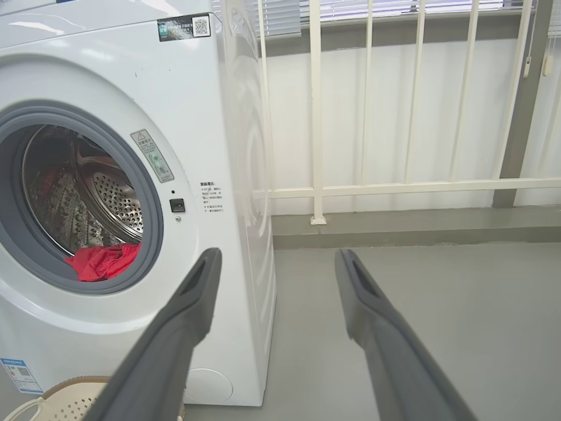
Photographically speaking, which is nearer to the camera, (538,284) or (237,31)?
(237,31)

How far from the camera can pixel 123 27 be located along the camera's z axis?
0.361 meters

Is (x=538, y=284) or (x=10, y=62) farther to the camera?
(x=538, y=284)

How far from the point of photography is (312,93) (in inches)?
48.44

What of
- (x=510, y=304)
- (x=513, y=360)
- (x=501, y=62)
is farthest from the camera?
(x=501, y=62)

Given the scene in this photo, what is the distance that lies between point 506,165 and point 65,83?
65.70 inches

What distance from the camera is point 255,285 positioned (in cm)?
53.5

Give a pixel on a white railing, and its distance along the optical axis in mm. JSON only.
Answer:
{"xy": [421, 187], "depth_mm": 1345}

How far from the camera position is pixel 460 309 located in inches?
33.88

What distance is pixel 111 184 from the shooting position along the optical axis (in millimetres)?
843

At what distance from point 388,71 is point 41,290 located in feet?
4.621

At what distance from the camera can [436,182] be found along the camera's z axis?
1351mm

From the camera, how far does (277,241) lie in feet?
4.304

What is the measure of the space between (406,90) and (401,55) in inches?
5.51

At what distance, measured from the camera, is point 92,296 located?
51.8 centimetres

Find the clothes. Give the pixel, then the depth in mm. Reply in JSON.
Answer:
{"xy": [102, 261], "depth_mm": 560}

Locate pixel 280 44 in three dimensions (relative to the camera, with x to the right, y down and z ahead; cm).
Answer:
(-0.3, -70.1, 126.2)

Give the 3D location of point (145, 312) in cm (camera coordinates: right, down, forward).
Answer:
(-25.7, 19.2, 51.7)

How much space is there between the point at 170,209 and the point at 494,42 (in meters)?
1.507
